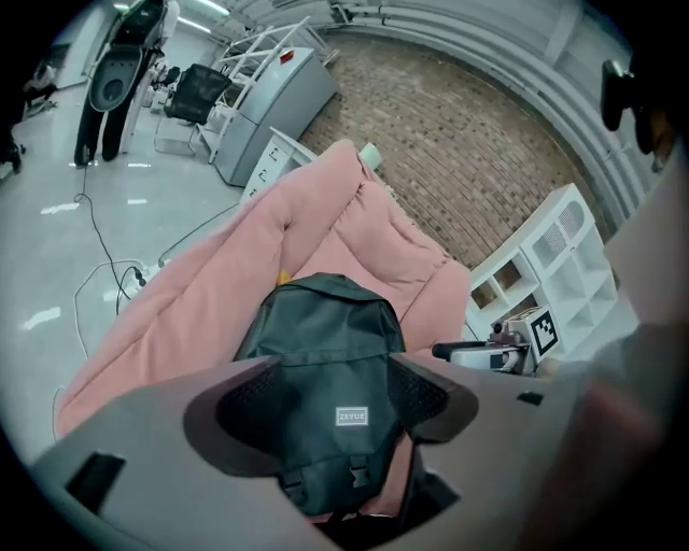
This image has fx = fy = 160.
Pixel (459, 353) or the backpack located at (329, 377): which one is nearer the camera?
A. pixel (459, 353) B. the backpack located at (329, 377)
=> A.
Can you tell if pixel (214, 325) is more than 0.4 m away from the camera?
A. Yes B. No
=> B.
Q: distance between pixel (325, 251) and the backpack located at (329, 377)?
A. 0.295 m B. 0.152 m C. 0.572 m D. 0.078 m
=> A.
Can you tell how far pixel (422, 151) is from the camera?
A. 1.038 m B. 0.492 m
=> A.
